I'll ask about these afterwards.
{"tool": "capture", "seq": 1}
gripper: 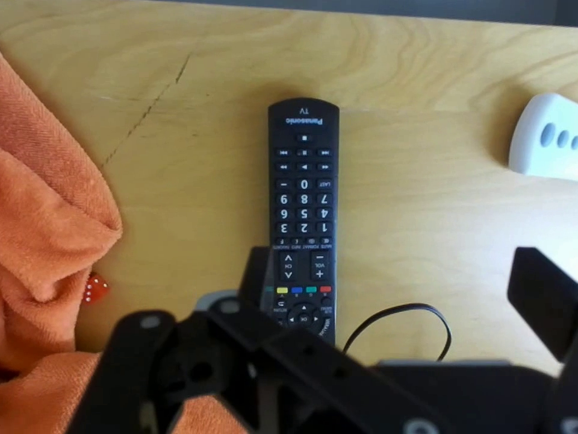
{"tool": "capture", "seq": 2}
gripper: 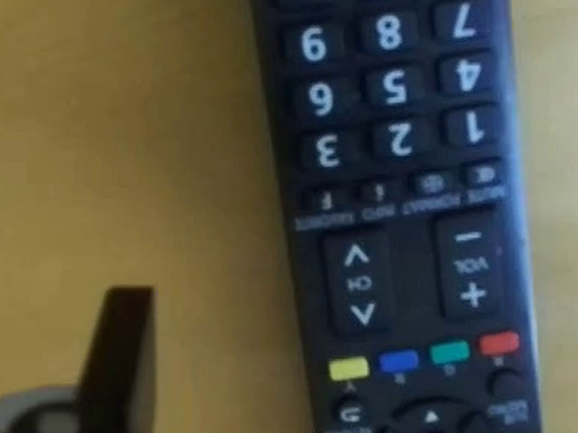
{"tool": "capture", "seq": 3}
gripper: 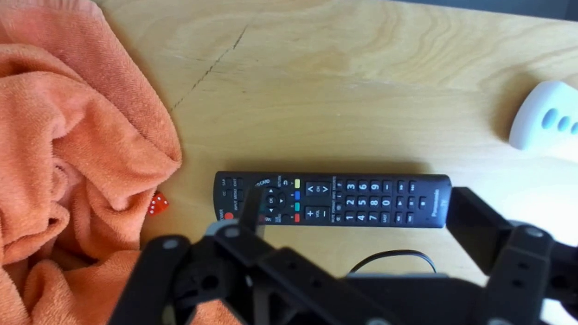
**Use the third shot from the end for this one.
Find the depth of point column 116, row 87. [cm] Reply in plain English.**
The photo places point column 116, row 87 at a depth of 31.8 cm.

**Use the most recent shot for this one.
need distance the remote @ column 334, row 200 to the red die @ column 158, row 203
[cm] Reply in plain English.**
Measured point to point, the remote @ column 334, row 200 and the red die @ column 158, row 203 are 16.9 cm apart.

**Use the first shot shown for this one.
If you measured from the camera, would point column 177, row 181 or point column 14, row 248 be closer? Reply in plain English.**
Comparing point column 177, row 181 with point column 14, row 248, the nearer to the camera is point column 14, row 248.

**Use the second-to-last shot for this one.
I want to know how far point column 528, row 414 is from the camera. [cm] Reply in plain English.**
Relative to the camera, point column 528, row 414 sits at a depth of 22.1 cm.

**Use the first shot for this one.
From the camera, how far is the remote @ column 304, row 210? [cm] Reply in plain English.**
The distance between the lens and the remote @ column 304, row 210 is 31.4 cm.

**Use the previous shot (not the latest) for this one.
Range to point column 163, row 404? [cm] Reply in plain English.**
The camera sees point column 163, row 404 at a depth of 24.2 cm.

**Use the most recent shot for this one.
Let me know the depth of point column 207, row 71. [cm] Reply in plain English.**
The camera sees point column 207, row 71 at a depth of 30.9 cm.

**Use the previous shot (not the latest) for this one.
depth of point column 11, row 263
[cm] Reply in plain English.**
The estimated depth of point column 11, row 263 from the camera is 22.7 cm.

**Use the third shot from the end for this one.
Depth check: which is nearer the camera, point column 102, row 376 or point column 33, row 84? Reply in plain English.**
The nearer to the camera, of point column 102, row 376 and point column 33, row 84, is point column 102, row 376.

